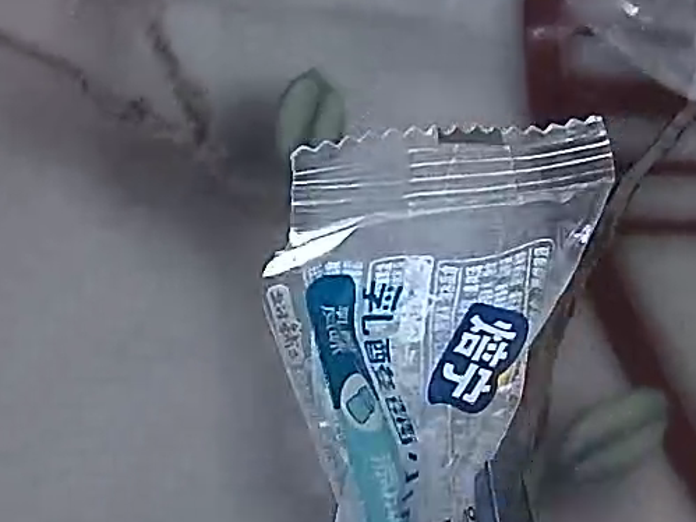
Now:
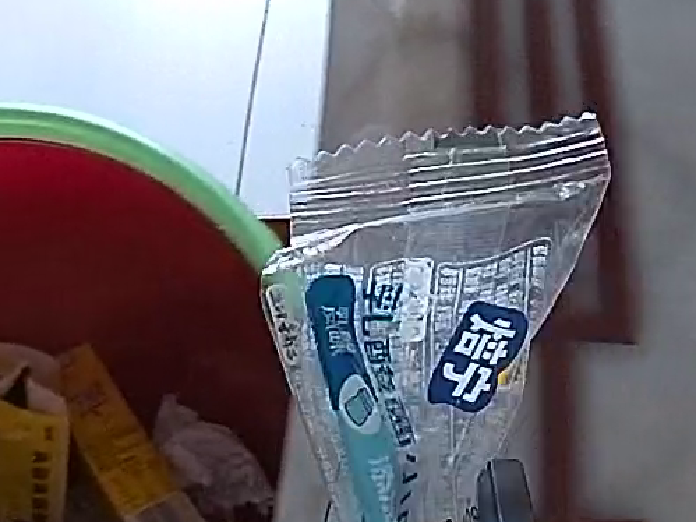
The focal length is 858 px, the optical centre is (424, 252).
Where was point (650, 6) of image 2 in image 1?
out of view
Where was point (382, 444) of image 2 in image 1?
moved
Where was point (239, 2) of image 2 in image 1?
hidden
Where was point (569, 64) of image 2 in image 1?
out of view
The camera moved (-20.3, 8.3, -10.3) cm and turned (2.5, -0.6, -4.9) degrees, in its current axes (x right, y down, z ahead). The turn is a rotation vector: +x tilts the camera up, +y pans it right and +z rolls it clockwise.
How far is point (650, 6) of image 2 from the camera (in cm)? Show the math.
In image 1: out of view, so can't triangulate
Depth ~ 26.3 cm
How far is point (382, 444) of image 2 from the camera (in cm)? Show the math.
In image 1: it moved, so can't triangulate
Depth ~ 9.5 cm
